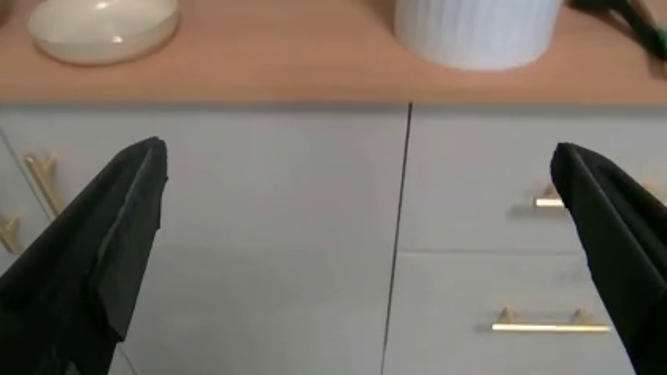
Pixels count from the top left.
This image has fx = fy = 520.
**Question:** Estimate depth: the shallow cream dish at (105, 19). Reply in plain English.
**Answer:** Around 49.4 cm.

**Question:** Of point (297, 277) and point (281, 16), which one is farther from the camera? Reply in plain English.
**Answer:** Point (297, 277) lies farther out.

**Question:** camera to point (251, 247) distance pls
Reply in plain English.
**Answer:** Close to 59.6 cm.

